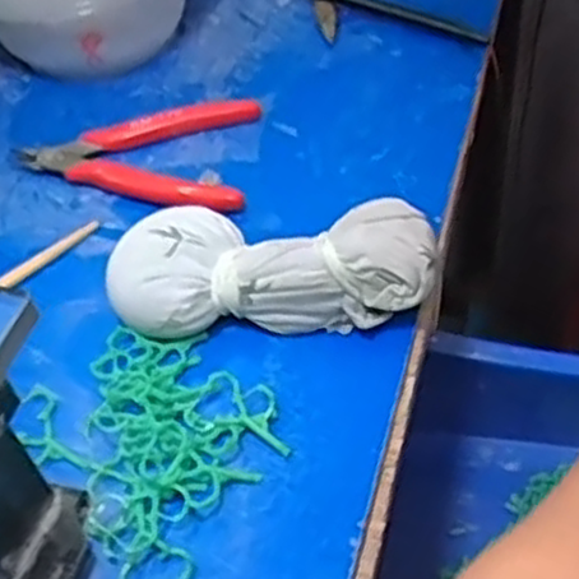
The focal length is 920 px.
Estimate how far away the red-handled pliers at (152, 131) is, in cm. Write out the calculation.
Edge pixels: (18, 156), (262, 111)
Real span across the view ≈ 12.8 cm
Apparent span = √((262 − 18)² + (156 − 111)²) = 248 px
Distance = focal length × real span / apparent span = 920 × 12.8 / 248 = 47.5 cm
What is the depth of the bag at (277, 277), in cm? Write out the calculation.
Edge pixels: (105, 275), (437, 262)
Real span across the view ≈ 14.5 cm
Apparent span = √((437 − 105)² + (275 − 262)²) = 332 px
Distance = focal length × real span / apparent span = 920 × 14.5 / 332 = 40.2 cm
